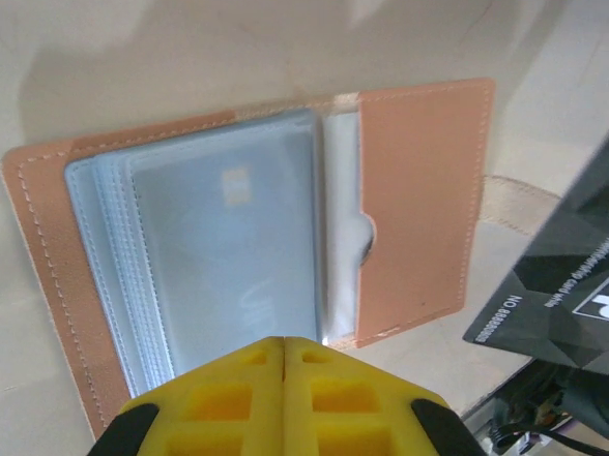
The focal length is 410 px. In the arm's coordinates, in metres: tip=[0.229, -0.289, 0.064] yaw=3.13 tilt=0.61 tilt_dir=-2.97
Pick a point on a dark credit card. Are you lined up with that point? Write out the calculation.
Dark credit card: at (557, 285)
Going straight down, the gripper lands at: (220, 295)
Error right in the picture: about 0.067 m
Error up in the picture: about 0.008 m
Picture right, in the arm's axes = (cos(yaw), sin(yaw)) = (cos(3.13), sin(3.13)) = (-1.000, 0.012)
Picture up, in the arm's axes = (-sin(yaw), cos(yaw)) = (-0.012, -1.000)
Move = error right * picture right + error up * picture up = 0.067 * (-1.000, 0.012) + 0.008 * (-0.012, -1.000) = (-0.067, -0.007) m
Target = tip + move = (0.229, -0.289) + (-0.067, -0.007) = (0.162, -0.296) m
Distance to move = sqrt((-0.067)^2 + (-0.007)^2) = 0.067 m
Lined up (within 0.02 m)? 0.067 >= 0.02, so no
